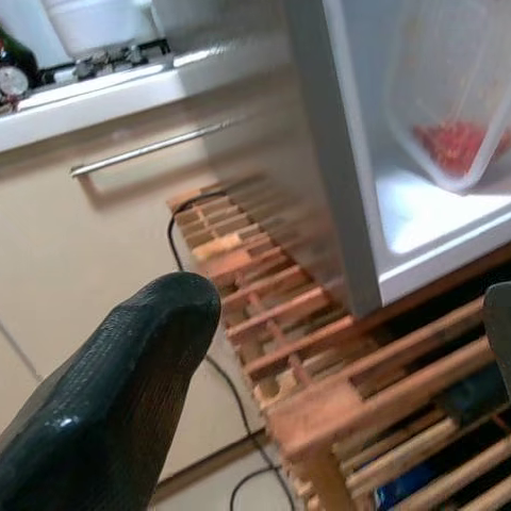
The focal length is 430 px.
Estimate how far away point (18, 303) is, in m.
0.621
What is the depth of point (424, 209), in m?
0.345
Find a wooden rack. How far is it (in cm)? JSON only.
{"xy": [341, 389], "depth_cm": 25.8}
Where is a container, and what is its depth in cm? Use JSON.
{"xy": [89, 27], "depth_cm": 78.7}
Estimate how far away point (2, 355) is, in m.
0.642
